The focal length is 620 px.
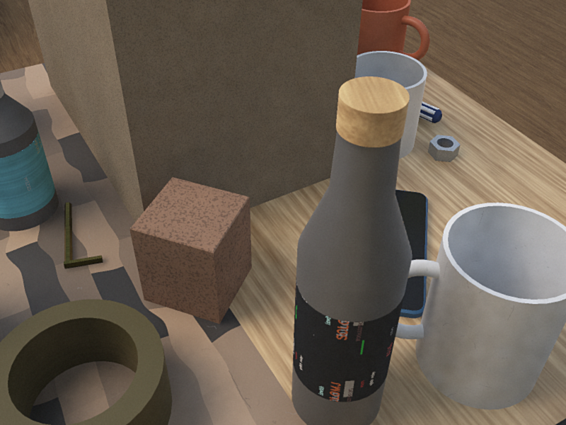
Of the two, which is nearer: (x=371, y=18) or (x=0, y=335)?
(x=0, y=335)

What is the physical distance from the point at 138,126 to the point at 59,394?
0.627 feet

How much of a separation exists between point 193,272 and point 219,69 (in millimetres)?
149

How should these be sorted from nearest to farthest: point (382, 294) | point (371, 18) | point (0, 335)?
point (382, 294) → point (0, 335) → point (371, 18)

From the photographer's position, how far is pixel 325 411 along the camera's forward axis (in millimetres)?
381

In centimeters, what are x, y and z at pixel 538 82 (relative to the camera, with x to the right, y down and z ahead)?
(96.4, -48.9, 235.0)

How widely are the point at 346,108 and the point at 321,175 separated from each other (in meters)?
0.325

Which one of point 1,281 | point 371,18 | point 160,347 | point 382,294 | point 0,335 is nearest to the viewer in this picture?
point 382,294

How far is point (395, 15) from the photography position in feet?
2.299

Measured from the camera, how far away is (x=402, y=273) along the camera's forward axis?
12.30 inches

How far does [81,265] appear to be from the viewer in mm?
501

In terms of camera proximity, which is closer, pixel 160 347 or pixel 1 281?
pixel 160 347

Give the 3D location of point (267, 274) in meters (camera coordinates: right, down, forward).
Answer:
(-0.012, 0.050, 0.501)

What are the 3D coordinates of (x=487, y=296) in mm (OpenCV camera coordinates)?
(114, 47, 349)

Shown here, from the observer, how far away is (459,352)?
388 mm

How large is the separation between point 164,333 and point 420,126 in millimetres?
360

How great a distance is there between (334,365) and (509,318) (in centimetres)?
10.3

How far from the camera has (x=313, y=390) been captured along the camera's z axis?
373 millimetres

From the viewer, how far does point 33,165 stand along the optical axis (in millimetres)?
508

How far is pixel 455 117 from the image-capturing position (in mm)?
677

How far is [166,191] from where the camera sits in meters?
0.457

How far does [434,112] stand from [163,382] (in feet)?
1.364
